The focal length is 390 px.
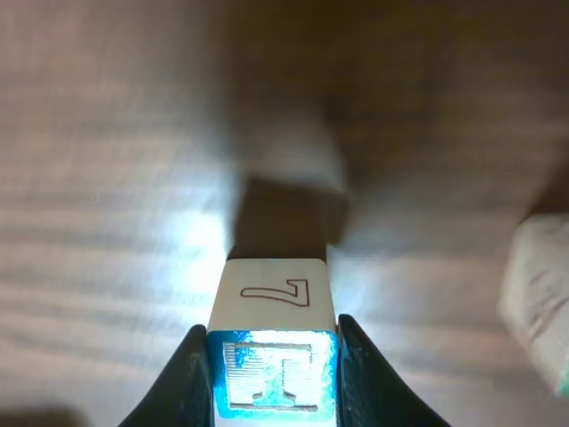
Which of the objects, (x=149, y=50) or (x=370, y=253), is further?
(x=370, y=253)

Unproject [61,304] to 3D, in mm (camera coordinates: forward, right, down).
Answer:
(124, -75, 30)

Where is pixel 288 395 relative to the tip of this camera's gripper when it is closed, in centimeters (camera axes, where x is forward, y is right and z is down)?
(-0.6, 0.7, 0.7)

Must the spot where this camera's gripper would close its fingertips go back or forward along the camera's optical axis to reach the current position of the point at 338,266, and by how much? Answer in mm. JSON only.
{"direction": "forward", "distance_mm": 19}

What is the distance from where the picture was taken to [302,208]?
10.6 cm

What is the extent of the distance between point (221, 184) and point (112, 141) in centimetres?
3.1

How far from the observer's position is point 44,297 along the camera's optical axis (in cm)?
12.3

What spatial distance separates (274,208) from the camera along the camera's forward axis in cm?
10.6

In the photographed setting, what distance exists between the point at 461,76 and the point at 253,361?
80 mm

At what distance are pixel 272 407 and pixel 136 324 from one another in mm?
60

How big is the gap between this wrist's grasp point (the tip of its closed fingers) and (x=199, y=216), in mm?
40

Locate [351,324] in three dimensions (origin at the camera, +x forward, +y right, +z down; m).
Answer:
(0.088, 0.015, 0.025)

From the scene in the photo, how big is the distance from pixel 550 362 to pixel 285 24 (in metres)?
0.100

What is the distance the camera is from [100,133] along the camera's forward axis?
0.322ft

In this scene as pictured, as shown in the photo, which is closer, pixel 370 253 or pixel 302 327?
pixel 302 327

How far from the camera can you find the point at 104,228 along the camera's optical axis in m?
0.111

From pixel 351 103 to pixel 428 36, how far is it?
2.2 cm

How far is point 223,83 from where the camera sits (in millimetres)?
92

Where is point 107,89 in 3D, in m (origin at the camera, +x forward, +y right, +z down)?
(0.093, -0.044, -0.031)

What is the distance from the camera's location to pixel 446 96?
0.304 ft

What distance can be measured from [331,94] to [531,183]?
57 mm

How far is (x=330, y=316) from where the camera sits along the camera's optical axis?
88 mm

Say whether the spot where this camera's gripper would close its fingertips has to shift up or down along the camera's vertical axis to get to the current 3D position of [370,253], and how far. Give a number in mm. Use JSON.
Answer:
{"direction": "up", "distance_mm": 23}

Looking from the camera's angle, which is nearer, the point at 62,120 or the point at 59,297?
the point at 62,120

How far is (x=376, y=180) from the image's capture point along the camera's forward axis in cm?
10.2
